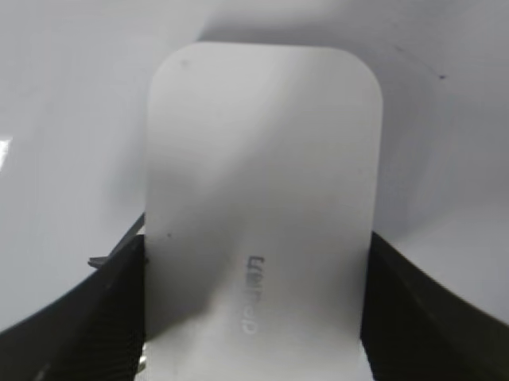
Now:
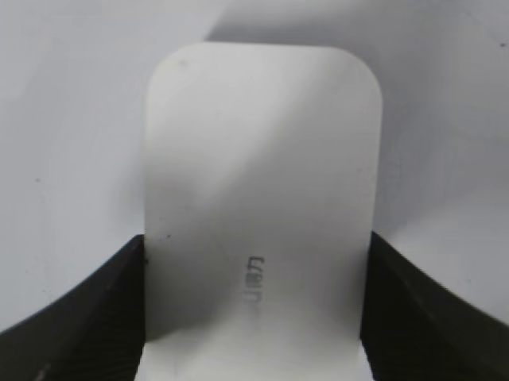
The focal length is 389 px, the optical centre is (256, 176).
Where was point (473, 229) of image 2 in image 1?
[448, 260]
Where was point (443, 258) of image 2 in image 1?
hidden
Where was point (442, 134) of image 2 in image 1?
[400, 166]
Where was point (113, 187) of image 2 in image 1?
[74, 255]
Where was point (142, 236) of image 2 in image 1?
on the gripper
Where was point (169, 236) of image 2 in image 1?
moved
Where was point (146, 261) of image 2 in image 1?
on the gripper
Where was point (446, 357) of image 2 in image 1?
on the gripper
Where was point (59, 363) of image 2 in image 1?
on the gripper
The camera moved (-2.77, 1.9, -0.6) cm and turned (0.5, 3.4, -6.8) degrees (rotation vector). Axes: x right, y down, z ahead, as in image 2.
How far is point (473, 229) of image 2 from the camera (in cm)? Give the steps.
In image 1: (448, 260)
Lens distortion: small
Without the rotation = (448, 260) rotated by (-0.5, -3.4, 6.8) degrees = (409, 282)
Parallax in x = 409 − 473 = -64 px
Pixels from centre = 409 − 256 = 153 px
Depth = (focal length × move right − pixels from centre × move ahead) ÷ parallax = (389 × (-2.77) − 153 × (-0.6)) ÷ (-64) = (-1077.53 − (-91.8)) ÷ (-64) = -985.73 ÷ (-64) = 15.4 cm
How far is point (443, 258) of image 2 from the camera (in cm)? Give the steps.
In image 1: hidden, so can't triangulate
Depth by eye ≈ 15.8 cm
